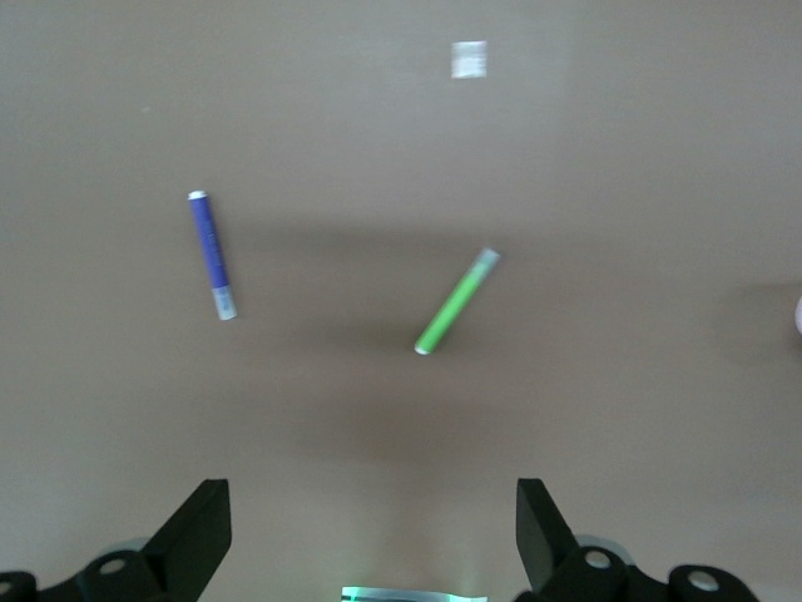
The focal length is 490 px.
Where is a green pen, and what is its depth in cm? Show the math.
Position in the image: (466, 287)
Opposite edges: (419, 352), (493, 251)
Apparent size = √((493 - 419)² + (352 - 251)²) = 125 px
True size ≈ 13.1 cm
Distance = focal length × true size / apparent size = 490 × 13.1 / 125 = 51.4 cm
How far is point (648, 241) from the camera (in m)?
0.480
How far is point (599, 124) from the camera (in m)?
0.443
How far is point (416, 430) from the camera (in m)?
0.557
